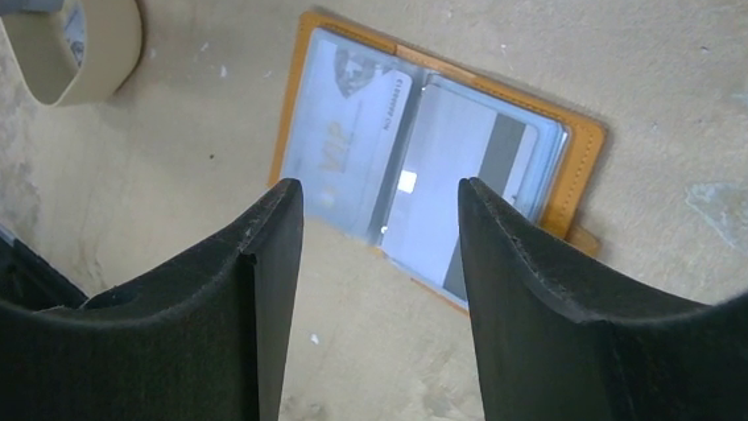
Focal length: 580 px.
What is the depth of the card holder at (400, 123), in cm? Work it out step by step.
Real size ~ 9.7 cm
Edge pixels: (397, 263), (474, 72)
Size in the image = sqrt((474 - 397)**2 + (263 - 72)**2) = 206 px
Depth = focal length * real size / size in the image = 580 * 9.7 / 206 = 27.3 cm
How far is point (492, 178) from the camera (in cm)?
23.7
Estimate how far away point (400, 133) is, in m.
0.261
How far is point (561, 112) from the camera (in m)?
0.223
